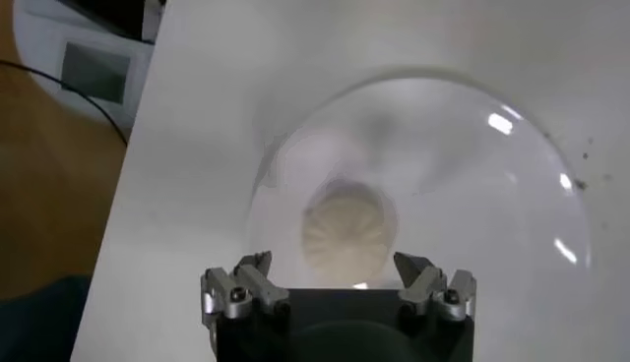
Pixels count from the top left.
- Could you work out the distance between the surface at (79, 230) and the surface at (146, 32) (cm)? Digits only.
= 66.3
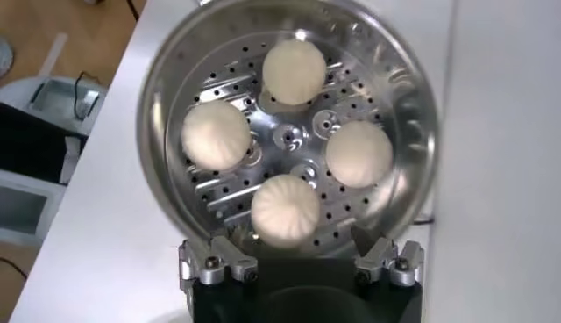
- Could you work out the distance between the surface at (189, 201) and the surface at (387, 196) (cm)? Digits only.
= 22.4
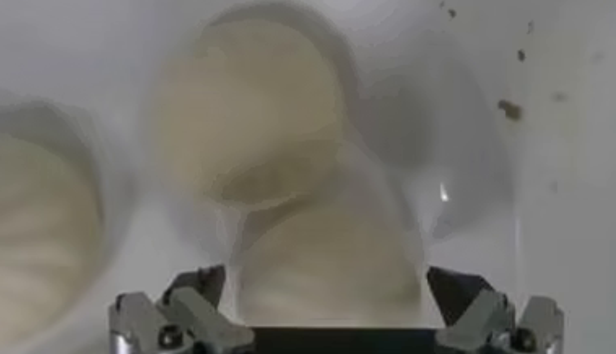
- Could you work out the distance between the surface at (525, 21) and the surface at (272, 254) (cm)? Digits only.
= 18.0
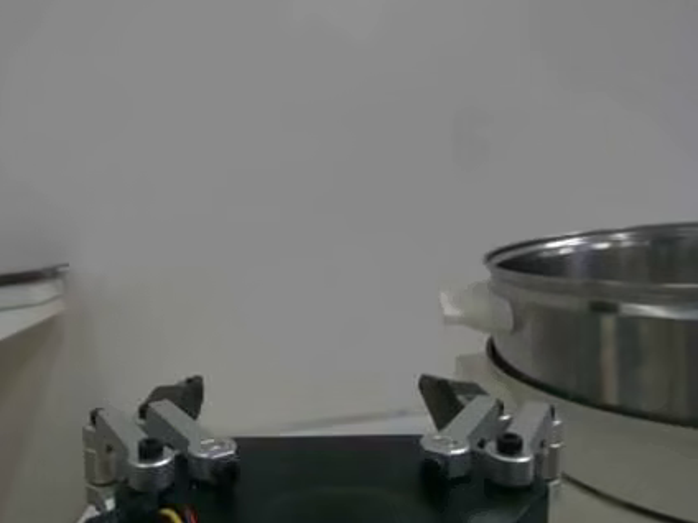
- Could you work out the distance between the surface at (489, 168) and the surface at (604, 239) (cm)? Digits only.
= 17.9
